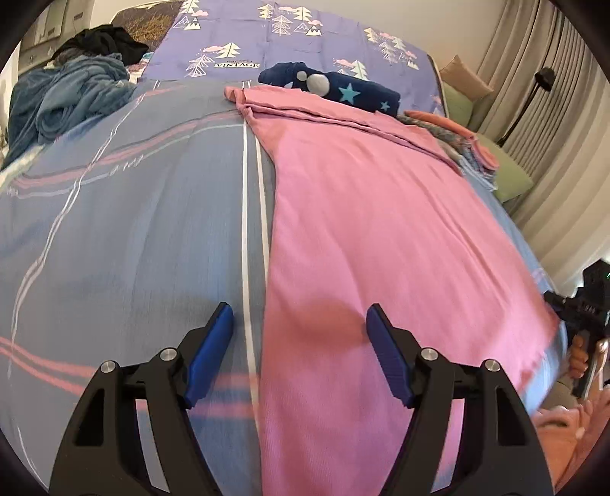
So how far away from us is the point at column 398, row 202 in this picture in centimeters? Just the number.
20.0
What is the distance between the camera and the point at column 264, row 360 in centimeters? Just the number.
9.4
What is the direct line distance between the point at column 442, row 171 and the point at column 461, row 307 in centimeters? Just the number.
27.0
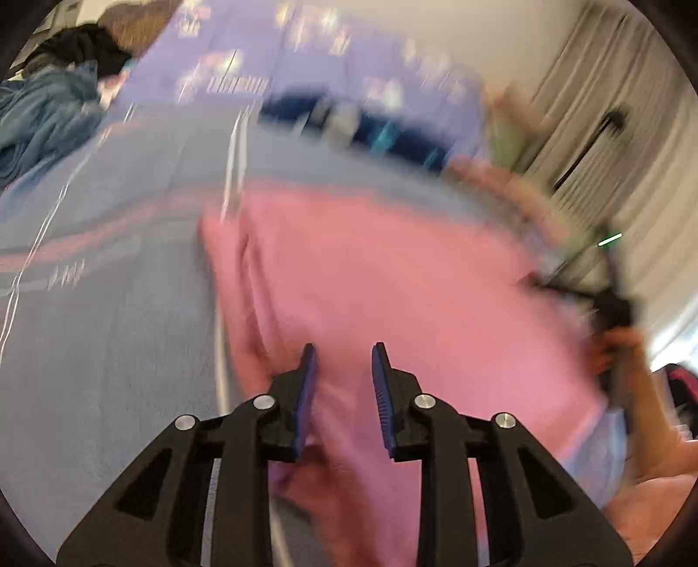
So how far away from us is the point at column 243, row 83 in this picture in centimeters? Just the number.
55.7
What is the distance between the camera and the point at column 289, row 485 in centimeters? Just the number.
8.4
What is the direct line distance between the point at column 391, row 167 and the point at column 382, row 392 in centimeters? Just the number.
38.4
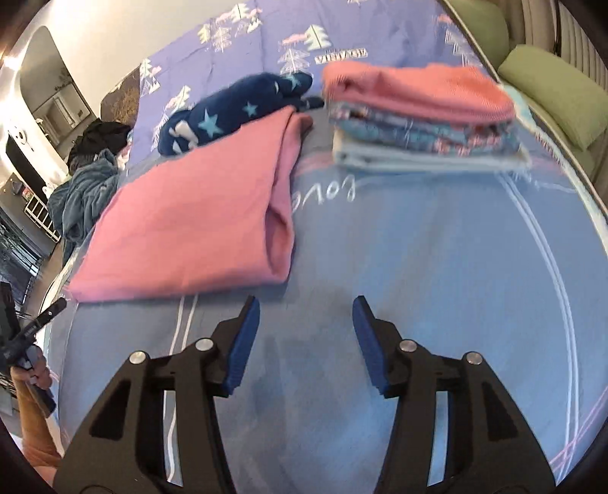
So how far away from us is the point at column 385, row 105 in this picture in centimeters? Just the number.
15.4
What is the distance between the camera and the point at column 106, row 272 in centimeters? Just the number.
23.0
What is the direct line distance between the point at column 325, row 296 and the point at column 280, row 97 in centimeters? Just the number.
32.2
